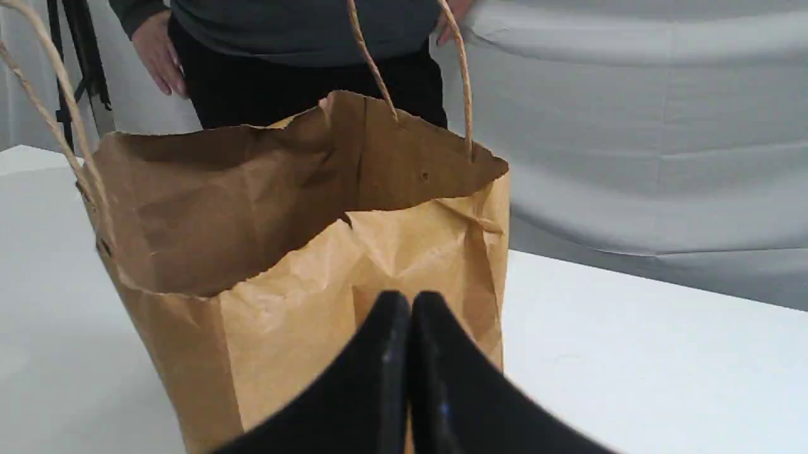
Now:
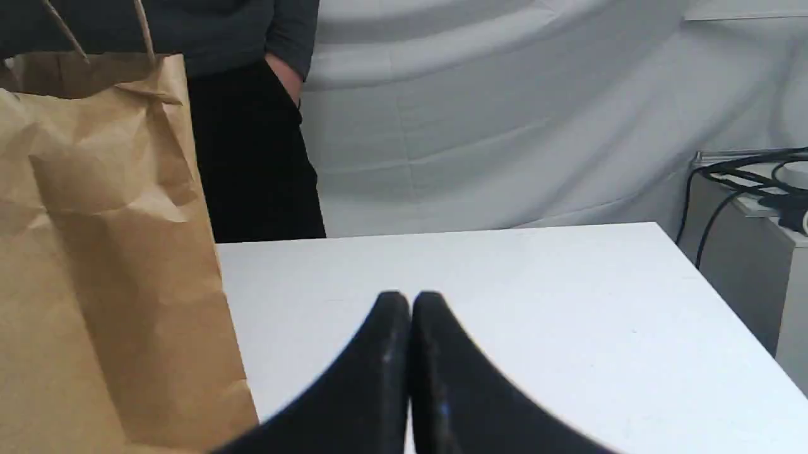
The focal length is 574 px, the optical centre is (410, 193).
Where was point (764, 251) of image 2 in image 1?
out of view
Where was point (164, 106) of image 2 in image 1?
[485, 234]
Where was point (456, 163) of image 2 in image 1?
[716, 167]
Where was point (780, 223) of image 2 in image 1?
out of view
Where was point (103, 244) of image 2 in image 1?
hidden
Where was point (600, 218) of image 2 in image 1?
out of view
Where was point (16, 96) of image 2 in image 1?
[349, 220]
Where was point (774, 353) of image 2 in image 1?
out of view
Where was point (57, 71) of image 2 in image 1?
[361, 114]
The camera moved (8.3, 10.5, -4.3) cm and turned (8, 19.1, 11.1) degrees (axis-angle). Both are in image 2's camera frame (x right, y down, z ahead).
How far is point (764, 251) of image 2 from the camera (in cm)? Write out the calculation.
In image 1: out of view, so can't triangulate
Depth ~ 101.9 cm
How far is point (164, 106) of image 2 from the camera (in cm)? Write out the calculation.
In image 1: (485, 234)
Lens distortion: small
With the camera's turn undone = (485, 234) rotated by (-8, -19.1, -11.1) degrees = (307, 320)
Disparity in y = 320 - 106 = 214 px
Pixels from centre = 320 - 193 = 127 px
Depth = (focal length * move down - pixels from centre * move ahead) / disparity = (574 * 10.5 - 127 * (-4.3)) / 214 = (6027 - (-546.1)) / 214 = 6573.1 / 214 = 30.7 cm
